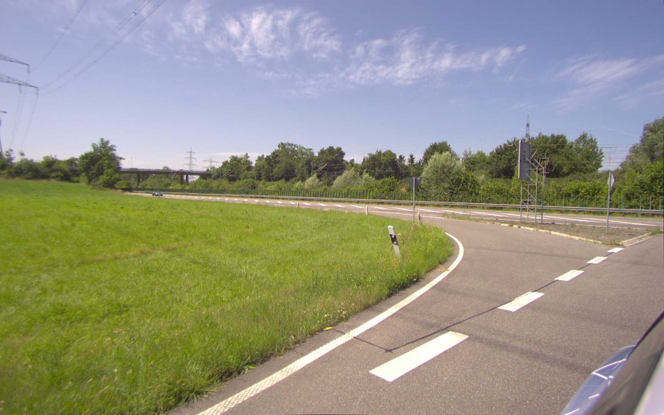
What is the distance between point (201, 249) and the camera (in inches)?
463

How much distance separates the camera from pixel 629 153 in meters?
56.4

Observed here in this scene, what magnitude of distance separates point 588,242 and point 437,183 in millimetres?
35737

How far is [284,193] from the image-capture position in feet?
229

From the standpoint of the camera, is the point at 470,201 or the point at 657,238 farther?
the point at 470,201

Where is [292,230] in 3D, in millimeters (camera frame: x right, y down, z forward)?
(-1862, 1353, 18269)

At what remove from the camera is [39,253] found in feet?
33.4

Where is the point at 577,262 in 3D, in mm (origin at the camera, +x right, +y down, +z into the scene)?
(6510, 1482, 8948)

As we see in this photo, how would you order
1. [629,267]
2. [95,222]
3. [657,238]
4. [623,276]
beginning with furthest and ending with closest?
[95,222], [657,238], [629,267], [623,276]

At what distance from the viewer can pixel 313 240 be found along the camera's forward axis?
14407 mm

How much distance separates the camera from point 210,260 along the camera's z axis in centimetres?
979

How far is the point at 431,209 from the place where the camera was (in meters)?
40.4

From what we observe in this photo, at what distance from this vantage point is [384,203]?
52198 millimetres

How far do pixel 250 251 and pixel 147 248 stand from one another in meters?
3.24

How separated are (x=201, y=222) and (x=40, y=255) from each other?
11.2 meters

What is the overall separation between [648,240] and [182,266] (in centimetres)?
1832

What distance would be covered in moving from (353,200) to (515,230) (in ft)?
126

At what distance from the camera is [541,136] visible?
68.3 metres

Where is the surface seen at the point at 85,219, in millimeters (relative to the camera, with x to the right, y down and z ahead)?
(-14856, 957, 21078)

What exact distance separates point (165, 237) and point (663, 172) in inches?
1679

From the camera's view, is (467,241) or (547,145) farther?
(547,145)

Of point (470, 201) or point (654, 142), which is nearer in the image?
point (470, 201)

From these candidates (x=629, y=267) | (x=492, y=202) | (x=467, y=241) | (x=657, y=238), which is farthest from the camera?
(x=492, y=202)
